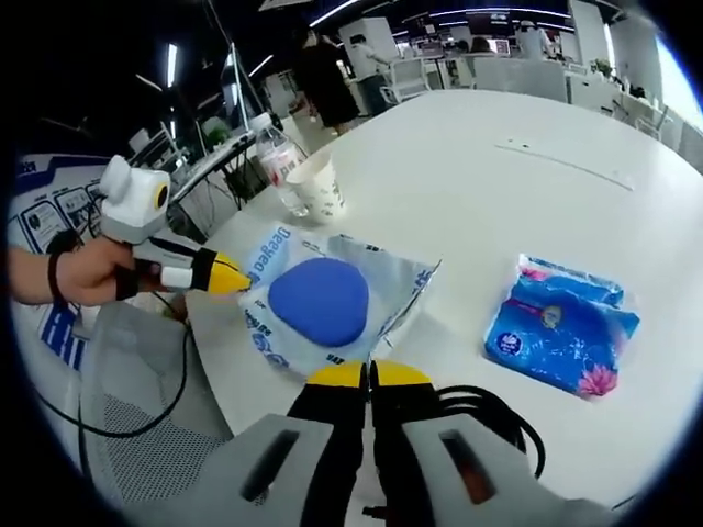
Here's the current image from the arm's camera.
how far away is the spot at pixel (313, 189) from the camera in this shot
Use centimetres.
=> 27.8
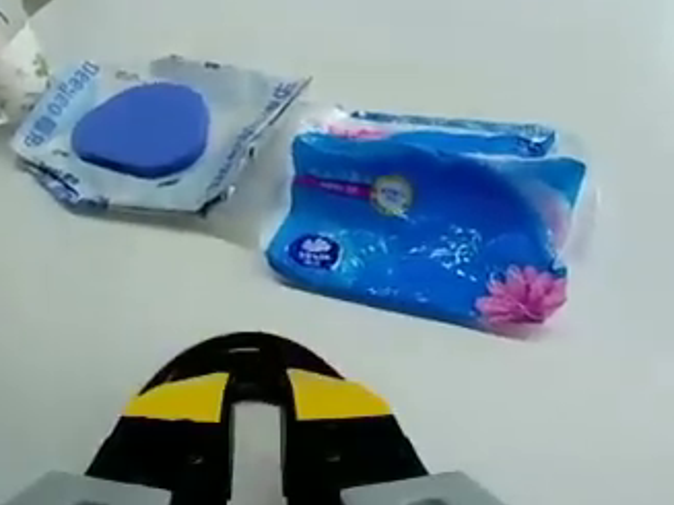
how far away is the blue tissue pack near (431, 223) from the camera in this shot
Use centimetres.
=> 18.9
